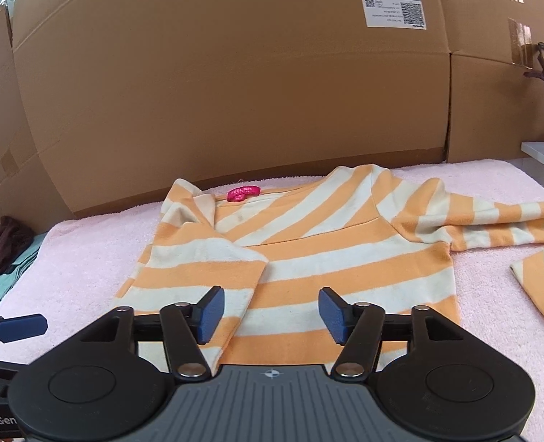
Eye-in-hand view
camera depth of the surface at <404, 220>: 198 millimeters
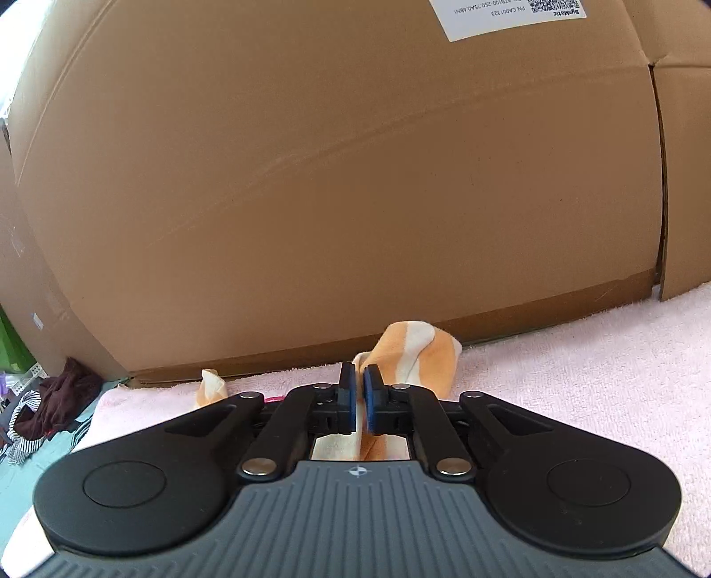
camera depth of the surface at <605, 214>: 170 millimeters
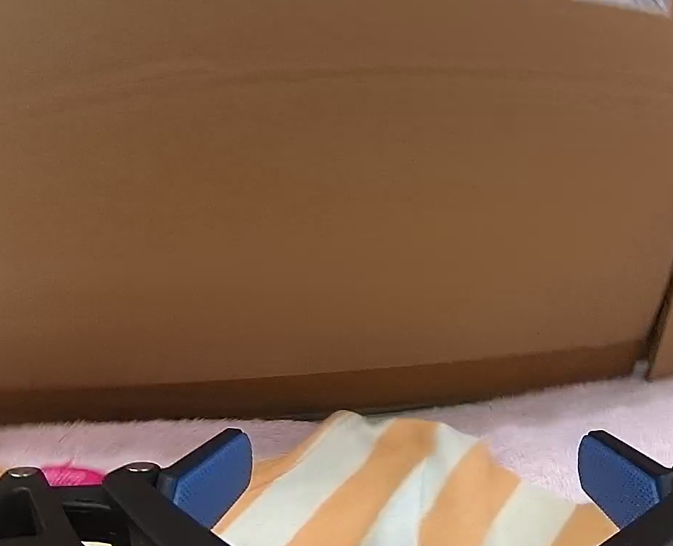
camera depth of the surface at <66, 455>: 229 millimeters
